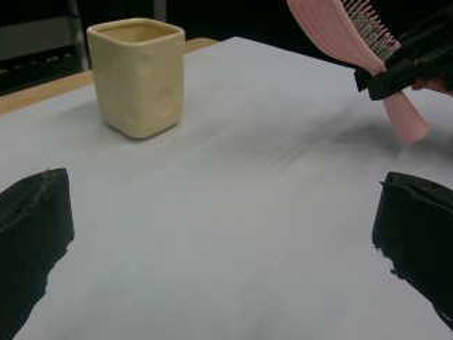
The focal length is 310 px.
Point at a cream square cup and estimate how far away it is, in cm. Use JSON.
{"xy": [135, 46], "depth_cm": 28.1}
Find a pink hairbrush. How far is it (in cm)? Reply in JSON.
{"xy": [340, 24], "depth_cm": 24.7}
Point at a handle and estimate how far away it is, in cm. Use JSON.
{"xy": [409, 125], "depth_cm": 31.6}
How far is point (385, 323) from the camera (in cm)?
20.3
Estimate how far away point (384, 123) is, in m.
0.412
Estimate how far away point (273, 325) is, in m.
0.199
